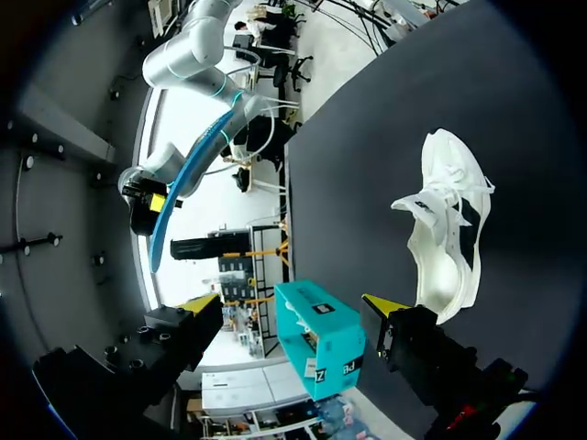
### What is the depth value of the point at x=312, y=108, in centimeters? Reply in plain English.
The depth of the point at x=312, y=108 is 226.3 cm.

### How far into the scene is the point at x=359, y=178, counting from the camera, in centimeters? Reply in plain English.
The point at x=359, y=178 appears at a camera distance of 47.4 cm.

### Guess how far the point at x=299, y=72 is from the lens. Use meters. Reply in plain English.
Relative to the camera, the point at x=299, y=72 sits at a depth of 2.326 m.

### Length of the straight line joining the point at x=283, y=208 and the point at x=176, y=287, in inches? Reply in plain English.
The point at x=283, y=208 and the point at x=176, y=287 are 95.0 in apart.

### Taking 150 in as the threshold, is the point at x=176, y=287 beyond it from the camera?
no

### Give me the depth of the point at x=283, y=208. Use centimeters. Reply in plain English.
From the lens, the point at x=283, y=208 is about 342.3 cm away.

